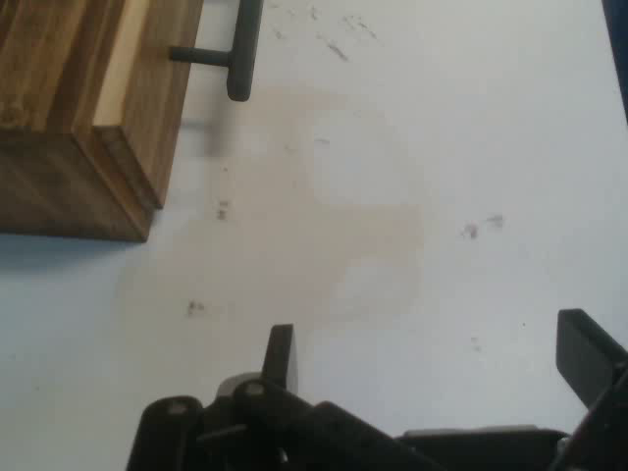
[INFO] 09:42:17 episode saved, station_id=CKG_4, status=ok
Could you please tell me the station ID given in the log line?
The station ID in the log line is CKG_4.

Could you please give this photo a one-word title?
Workspace

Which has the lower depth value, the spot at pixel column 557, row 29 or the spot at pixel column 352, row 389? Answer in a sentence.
Comparing how far the spot at pixel column 557, row 29 and the spot at pixel column 352, row 389 are from the camera, the nearer is the spot at pixel column 352, row 389.

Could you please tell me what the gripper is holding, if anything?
The gripper isn't holding anything.

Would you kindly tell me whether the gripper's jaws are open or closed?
Open

